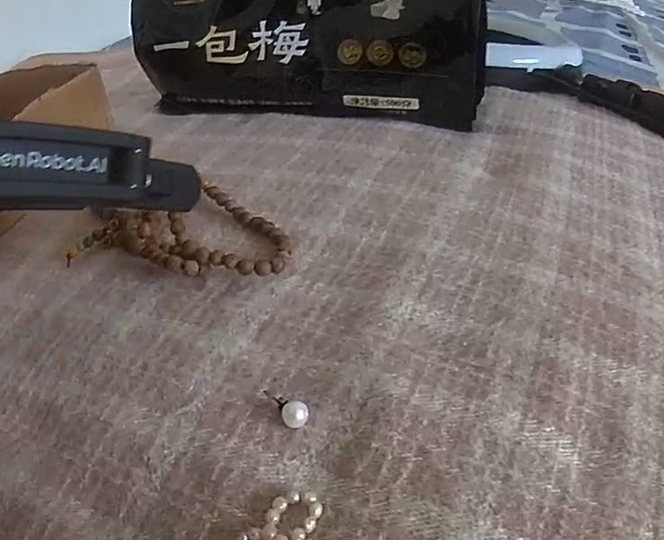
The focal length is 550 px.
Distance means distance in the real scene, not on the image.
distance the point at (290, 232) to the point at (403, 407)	0.111 m
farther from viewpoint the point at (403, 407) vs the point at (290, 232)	the point at (290, 232)
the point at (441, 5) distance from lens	0.303 m
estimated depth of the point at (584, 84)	0.389 m
